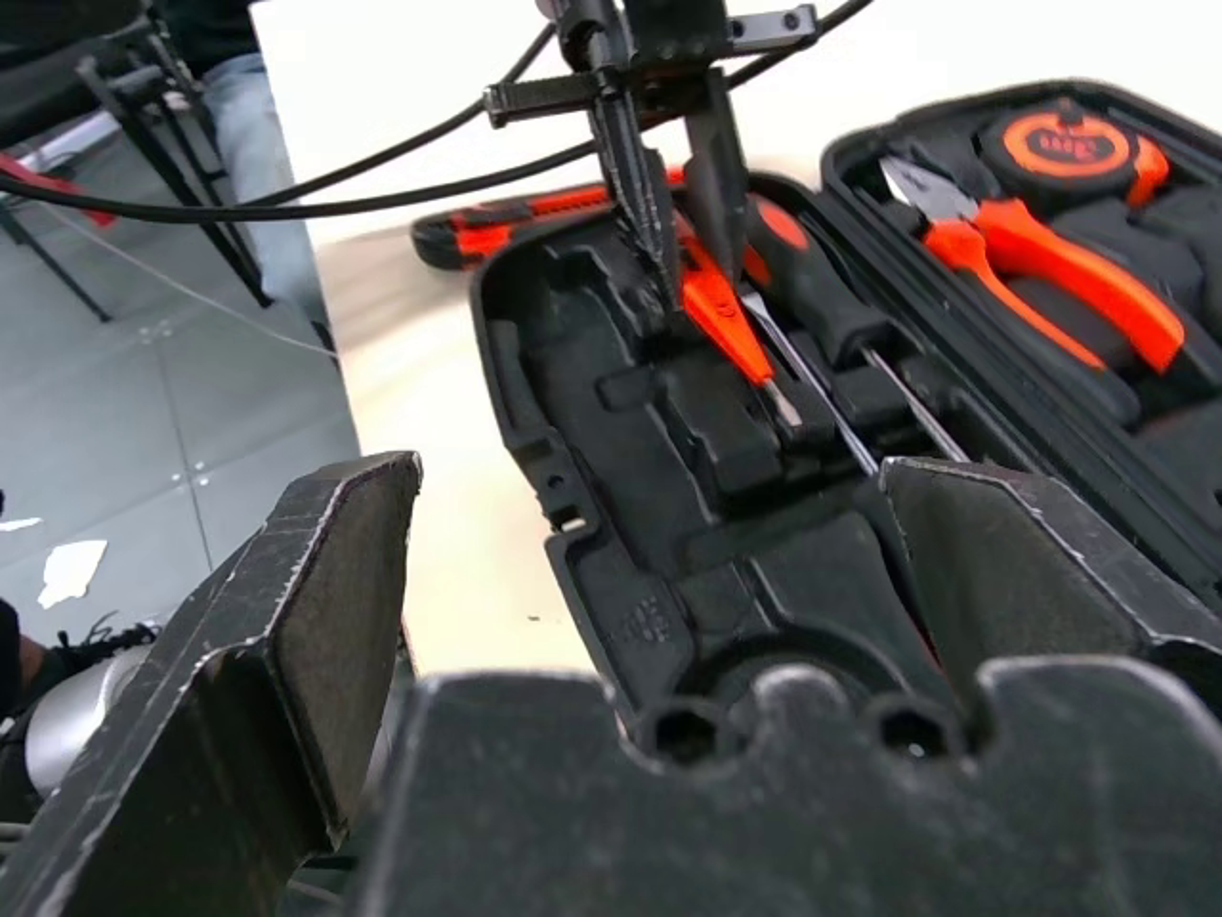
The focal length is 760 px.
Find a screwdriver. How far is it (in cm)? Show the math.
Location: (791, 268)
Endpoints: (829, 357), (879, 312)
Apparent size = sqrt((879 - 829)^2 + (357 - 312)^2) = 67 px
Actual size ≈ 2.2 cm
Distance from the camera = focal length * actual size / apparent size = 760 * 2.2 / 67 = 25.0 cm
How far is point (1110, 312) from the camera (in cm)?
24.9
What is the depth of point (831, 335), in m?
0.252
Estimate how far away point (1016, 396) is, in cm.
22.5
